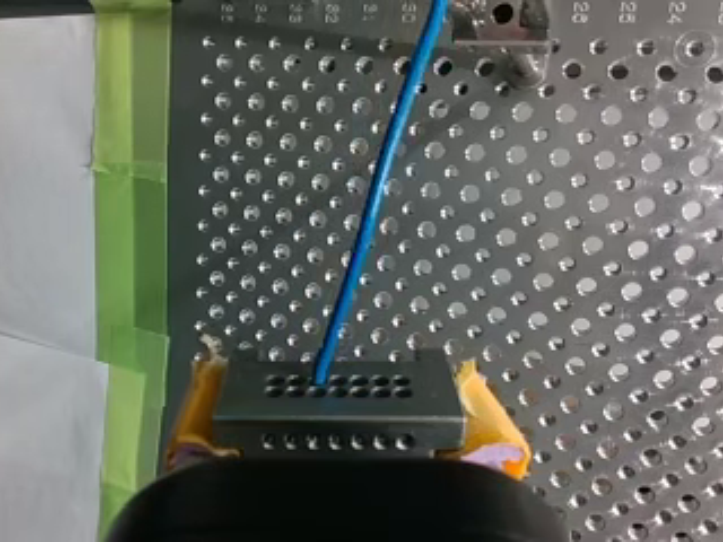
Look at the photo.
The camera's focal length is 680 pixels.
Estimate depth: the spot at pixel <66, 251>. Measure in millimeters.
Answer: 420 millimeters from the camera.
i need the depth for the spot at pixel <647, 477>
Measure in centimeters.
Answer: It's about 34.1 centimeters away.
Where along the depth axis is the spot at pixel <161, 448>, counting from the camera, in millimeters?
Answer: Estimated at 420 millimeters.
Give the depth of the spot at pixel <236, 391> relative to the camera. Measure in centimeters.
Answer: Approximately 12.1 centimeters.
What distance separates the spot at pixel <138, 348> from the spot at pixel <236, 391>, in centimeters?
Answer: Somewhere around 31.6 centimeters.
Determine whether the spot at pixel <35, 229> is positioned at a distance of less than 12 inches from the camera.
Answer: No
